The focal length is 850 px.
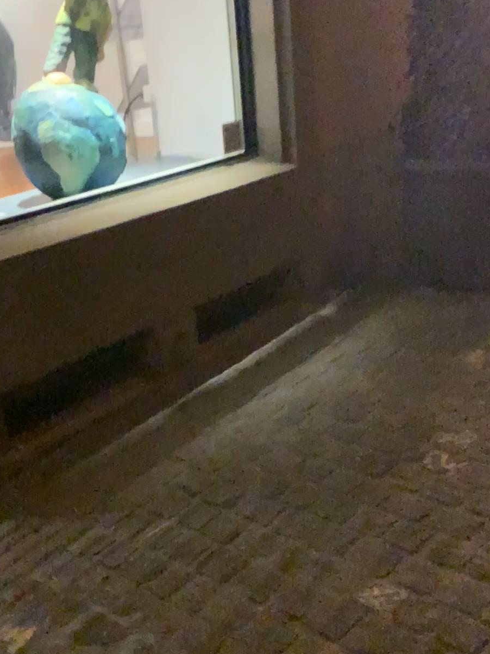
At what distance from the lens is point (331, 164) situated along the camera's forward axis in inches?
144

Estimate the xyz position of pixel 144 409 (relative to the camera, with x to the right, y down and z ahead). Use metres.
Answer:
(-0.33, 0.27, 2.76)

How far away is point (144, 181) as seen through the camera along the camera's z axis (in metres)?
3.10

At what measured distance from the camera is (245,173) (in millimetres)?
3257

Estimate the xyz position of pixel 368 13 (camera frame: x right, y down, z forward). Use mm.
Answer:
(500, -1272, 3488)

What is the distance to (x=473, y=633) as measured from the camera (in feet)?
5.86

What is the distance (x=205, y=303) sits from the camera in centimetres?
329

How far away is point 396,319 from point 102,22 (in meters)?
1.55

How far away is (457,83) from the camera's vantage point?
128 inches

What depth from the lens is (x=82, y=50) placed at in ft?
10.2

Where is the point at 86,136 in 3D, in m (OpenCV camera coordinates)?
(-0.55, -0.67, 2.95)

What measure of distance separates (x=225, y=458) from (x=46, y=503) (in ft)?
1.71

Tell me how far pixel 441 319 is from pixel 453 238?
36cm

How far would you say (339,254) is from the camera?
3728 millimetres

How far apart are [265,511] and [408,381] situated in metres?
0.82

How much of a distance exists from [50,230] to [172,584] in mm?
1126

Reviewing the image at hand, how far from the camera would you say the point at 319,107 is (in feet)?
11.8

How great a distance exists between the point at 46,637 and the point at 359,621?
0.68 m
